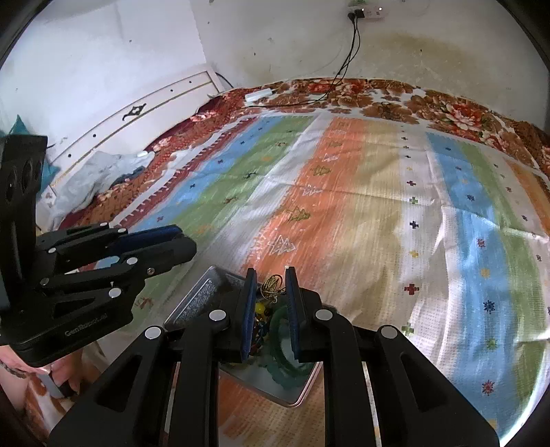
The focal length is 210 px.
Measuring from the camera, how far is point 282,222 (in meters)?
0.341

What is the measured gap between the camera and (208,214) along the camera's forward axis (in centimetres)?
38.6

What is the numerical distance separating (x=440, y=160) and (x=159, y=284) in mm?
647

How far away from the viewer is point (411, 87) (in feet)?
2.108

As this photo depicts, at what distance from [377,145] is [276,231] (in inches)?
14.25

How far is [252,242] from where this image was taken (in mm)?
318

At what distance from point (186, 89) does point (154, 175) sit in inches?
28.33

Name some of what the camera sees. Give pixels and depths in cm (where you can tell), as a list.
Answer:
- tin (203,296): 21.1 cm
- green bangle (277,348)

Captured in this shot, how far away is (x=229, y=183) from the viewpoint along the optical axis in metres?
0.450

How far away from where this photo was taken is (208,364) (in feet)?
0.175

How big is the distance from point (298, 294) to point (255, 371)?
15.5 centimetres

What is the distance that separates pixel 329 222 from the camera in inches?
12.62

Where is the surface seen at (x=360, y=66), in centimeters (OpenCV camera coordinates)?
(41.2, -75.5, 73.1)

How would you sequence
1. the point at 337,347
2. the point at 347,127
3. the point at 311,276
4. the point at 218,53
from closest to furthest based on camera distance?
the point at 337,347, the point at 311,276, the point at 347,127, the point at 218,53

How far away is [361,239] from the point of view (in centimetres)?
28.7

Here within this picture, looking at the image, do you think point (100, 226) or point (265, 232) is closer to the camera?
point (100, 226)

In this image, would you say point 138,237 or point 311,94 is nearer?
point 138,237

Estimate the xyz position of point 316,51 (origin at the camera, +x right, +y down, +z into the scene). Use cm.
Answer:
(20.7, -85.9, 76.7)
